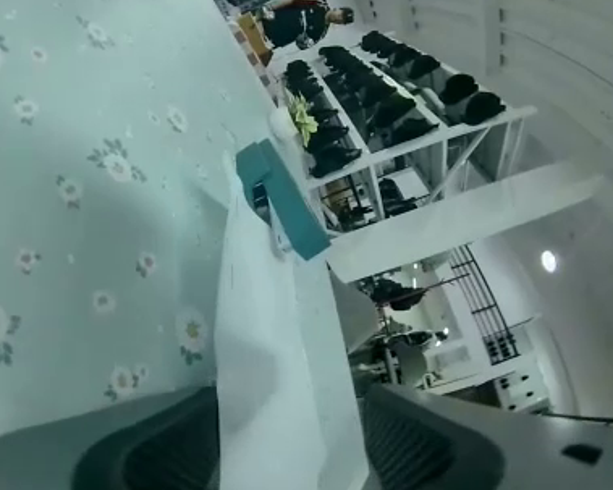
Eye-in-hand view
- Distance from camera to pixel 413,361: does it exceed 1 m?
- yes
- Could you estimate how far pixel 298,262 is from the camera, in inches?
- ~12.3 in
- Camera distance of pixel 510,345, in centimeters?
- ~474.8 cm
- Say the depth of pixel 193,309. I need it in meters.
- ~0.112 m
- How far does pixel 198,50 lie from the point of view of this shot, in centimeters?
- ~22.7 cm
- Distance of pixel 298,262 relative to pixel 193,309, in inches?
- ~8.1 in
